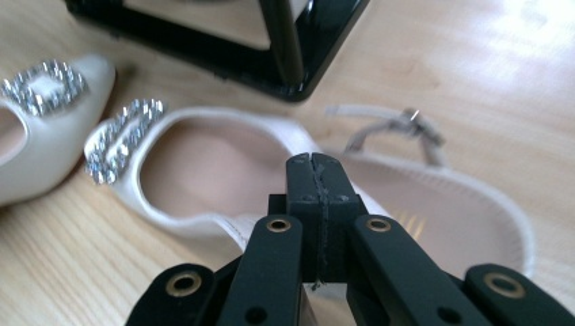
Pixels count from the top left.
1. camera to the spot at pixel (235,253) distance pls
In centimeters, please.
17.3 centimeters or so.
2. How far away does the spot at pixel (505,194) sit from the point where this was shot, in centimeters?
About 15.7 centimeters from the camera.
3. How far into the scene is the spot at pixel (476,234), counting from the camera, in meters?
Roughly 0.144 meters from the viewpoint.
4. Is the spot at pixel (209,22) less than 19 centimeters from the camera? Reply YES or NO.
NO
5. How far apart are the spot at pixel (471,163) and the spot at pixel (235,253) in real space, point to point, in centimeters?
I'd say 14.6 centimeters.
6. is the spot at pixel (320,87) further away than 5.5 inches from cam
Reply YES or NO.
YES
